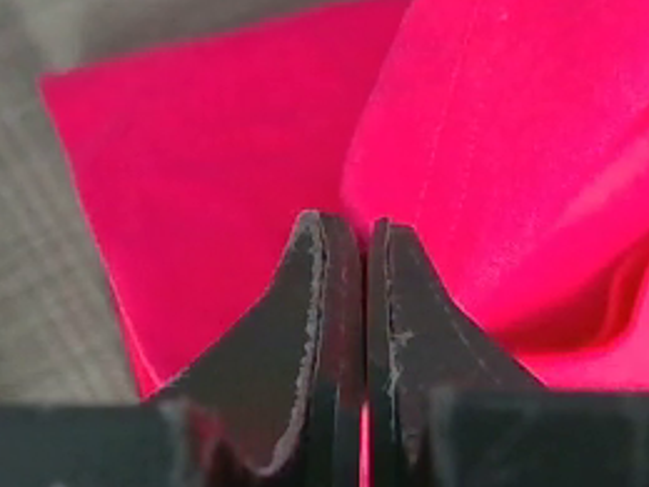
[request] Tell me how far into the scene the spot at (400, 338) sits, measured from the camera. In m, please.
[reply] Roughly 0.095 m
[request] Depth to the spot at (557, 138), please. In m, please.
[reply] Roughly 0.225 m
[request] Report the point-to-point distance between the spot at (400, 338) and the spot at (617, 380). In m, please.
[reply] Roughly 0.235 m
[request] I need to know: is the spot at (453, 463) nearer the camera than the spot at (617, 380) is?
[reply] Yep
